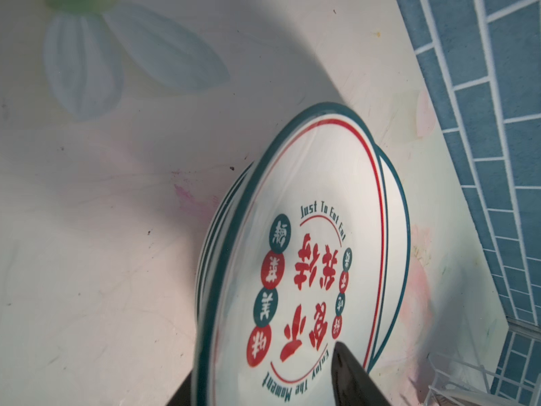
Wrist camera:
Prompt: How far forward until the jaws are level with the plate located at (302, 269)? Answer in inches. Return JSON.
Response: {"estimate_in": 2.2}

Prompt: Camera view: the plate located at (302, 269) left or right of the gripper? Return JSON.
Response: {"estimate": "right"}

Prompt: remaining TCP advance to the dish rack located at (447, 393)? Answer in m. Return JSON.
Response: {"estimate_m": 0.116}

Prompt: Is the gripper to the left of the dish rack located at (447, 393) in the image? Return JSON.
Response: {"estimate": true}

